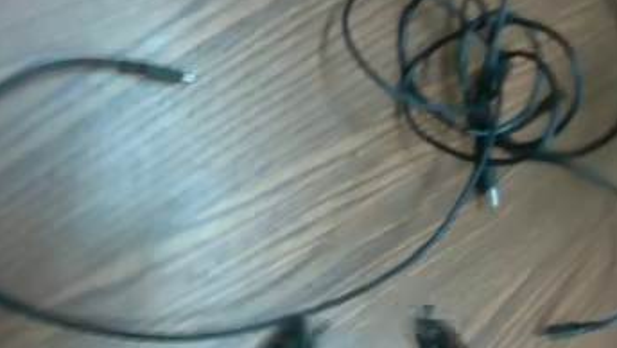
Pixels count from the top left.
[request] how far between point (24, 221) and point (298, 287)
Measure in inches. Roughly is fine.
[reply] 6 inches
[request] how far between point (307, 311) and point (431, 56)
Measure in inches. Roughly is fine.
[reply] 8 inches
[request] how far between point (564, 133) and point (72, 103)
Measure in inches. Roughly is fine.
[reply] 14 inches
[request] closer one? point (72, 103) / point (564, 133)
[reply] point (72, 103)
